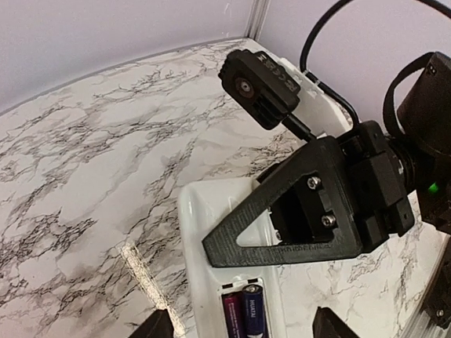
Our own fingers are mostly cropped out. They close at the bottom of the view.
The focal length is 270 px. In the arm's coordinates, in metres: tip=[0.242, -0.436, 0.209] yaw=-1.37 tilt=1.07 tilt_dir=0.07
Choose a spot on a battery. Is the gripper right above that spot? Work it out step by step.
Battery: pixel (254, 315)
Going straight down, the gripper lands at: (227, 330)
Gap right in the picture ≈ 0.013 m
Gap up in the picture ≈ 0.008 m
Picture right, in the arm's axes = (cos(yaw), sin(yaw)) = (cos(-1.37), sin(-1.37)) = (0.199, -0.980)
Picture up, in the arm's axes = (-sin(yaw), cos(yaw)) = (0.980, 0.199)
Move = gap right × picture right + gap up × picture up = 0.013 × (0.199, -0.980) + 0.008 × (0.980, 0.199) = (0.010, -0.011) m
Goal = tip + move = (0.242, -0.436) + (0.010, -0.011) = (0.252, -0.447) m
Length of the move = √(0.010² + (-0.011)²) = 0.015 m
Lined up (within 0.02 m)? 0.015 < 0.02, so yes
